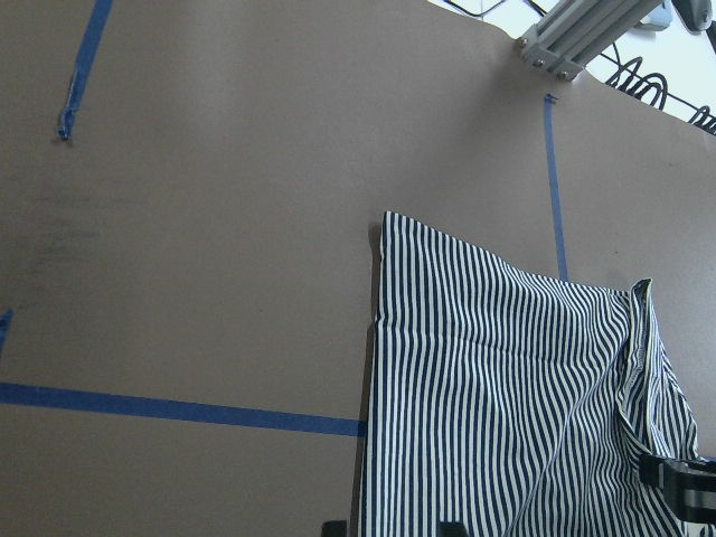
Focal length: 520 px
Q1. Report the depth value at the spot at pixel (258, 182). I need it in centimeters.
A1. 36.1 cm or so.

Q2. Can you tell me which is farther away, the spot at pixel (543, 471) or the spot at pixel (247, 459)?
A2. The spot at pixel (543, 471).

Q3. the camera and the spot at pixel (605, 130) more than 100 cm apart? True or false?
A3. false

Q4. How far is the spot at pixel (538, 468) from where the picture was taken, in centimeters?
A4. Looks like 37.3 cm.

